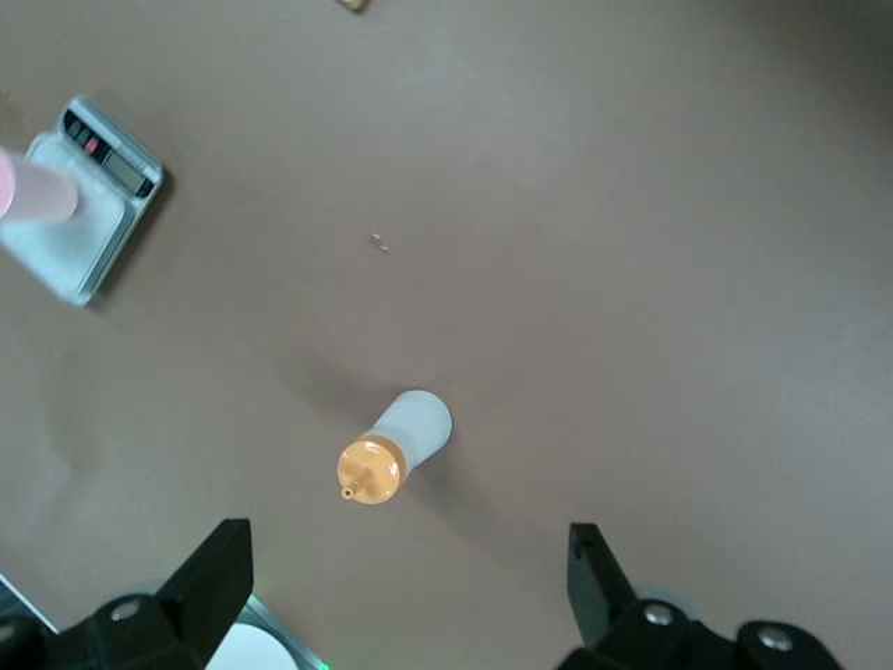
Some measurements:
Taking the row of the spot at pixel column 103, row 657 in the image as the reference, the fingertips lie above it.
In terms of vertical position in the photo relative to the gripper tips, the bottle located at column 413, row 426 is further up.
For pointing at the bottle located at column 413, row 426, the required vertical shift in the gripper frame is down.
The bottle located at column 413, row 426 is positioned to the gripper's left.
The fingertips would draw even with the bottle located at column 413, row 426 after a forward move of 0.33 m.
